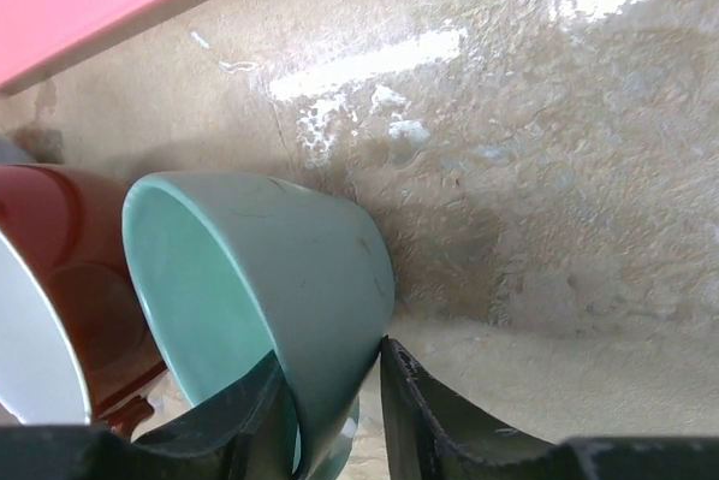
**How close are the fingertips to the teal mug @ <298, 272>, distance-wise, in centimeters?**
roughly 4.3 centimeters

